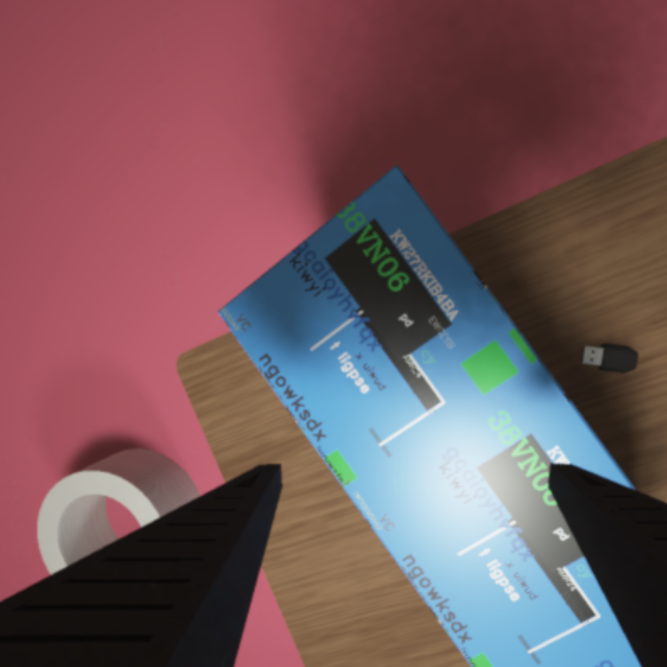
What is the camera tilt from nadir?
~16 deg.
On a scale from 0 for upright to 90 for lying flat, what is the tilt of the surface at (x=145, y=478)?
~0 deg.
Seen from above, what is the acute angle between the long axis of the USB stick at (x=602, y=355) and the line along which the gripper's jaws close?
~6 deg.
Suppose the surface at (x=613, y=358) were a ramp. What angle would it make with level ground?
~0 deg.
